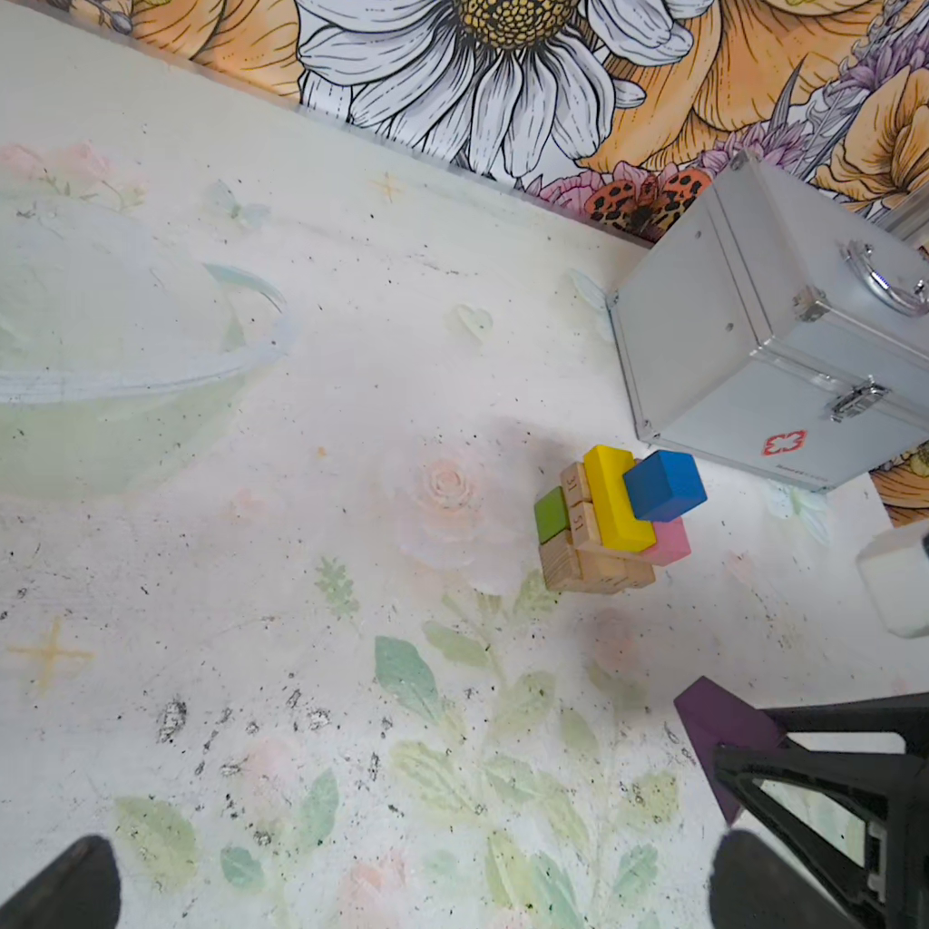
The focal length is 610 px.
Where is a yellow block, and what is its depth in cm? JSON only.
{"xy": [625, 534], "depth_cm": 36.0}
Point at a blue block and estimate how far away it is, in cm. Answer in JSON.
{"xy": [661, 482], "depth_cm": 35.4}
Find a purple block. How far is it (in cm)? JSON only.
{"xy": [722, 719], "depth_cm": 27.7}
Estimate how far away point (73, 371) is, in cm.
33.1
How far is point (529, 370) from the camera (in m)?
0.502
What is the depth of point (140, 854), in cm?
25.6
